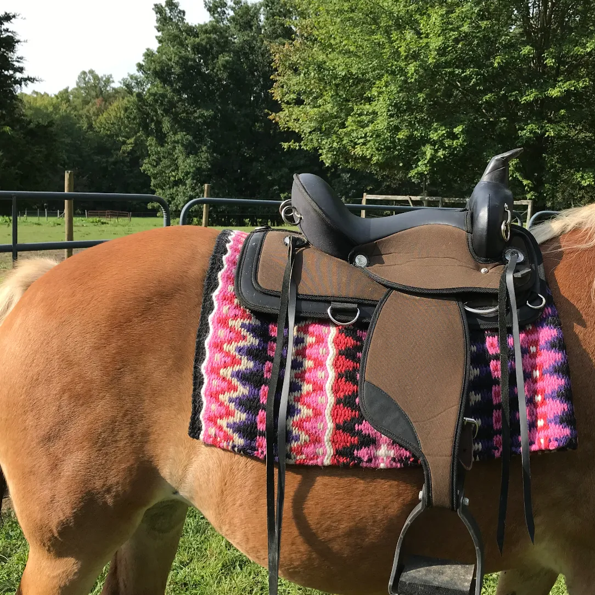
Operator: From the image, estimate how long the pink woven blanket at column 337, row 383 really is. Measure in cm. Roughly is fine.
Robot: 77
